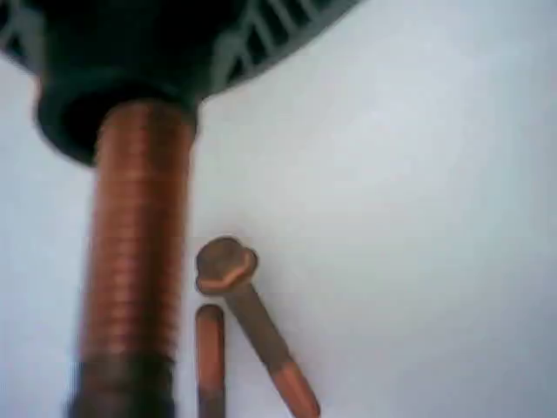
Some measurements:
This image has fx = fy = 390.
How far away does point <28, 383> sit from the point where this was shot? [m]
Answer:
0.198 m.
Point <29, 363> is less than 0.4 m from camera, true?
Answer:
Yep.
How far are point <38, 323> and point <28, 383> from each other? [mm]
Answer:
31 mm.
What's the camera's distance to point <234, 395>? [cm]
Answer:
21.1 cm.
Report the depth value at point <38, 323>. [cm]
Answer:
21.4 cm.
